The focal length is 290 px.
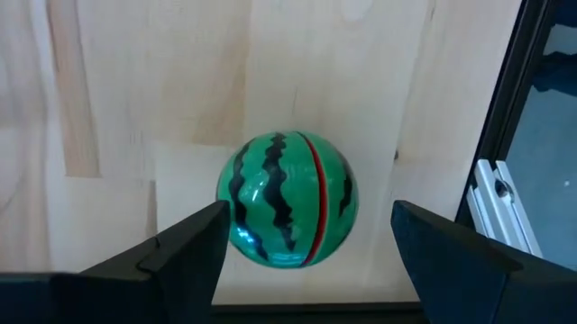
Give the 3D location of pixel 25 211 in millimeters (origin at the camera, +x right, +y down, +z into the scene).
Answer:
(-143, 25, 156)

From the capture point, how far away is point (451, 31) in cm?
15.4

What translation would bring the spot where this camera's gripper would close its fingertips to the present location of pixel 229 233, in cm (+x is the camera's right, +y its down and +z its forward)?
(-3.4, 0.8, 0.6)

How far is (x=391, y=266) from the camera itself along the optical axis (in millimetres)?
202

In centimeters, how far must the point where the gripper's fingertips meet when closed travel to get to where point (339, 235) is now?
1.9

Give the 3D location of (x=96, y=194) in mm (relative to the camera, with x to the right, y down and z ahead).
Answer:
(-106, 17, 158)

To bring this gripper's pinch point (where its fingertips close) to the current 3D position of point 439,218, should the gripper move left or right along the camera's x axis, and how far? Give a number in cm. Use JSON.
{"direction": "right", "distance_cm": 3.6}

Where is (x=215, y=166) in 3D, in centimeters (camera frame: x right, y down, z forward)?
(-4.2, 0.1, 16.2)

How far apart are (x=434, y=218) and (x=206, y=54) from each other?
0.123 meters

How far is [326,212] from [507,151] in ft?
0.461

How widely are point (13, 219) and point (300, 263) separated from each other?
15.9cm

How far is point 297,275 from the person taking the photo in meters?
0.193

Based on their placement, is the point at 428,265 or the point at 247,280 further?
the point at 247,280

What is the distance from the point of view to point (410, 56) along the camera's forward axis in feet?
0.512

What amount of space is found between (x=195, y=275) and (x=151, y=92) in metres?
0.105

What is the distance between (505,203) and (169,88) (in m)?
0.205

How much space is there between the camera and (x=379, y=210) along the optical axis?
0.608 feet

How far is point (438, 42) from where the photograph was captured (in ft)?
0.510

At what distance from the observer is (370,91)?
0.159 meters

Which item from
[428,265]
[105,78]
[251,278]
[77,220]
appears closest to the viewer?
[428,265]

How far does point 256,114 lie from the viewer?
0.511 ft

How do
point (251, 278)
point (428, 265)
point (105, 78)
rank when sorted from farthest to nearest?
point (251, 278) → point (105, 78) → point (428, 265)

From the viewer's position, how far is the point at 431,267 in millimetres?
83

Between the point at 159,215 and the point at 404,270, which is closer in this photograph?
the point at 159,215

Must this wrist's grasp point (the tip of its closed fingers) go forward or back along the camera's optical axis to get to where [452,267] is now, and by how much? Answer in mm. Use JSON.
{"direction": "back", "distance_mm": 35}

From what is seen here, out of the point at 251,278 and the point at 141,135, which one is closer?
the point at 141,135

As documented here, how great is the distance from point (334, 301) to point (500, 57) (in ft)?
0.608
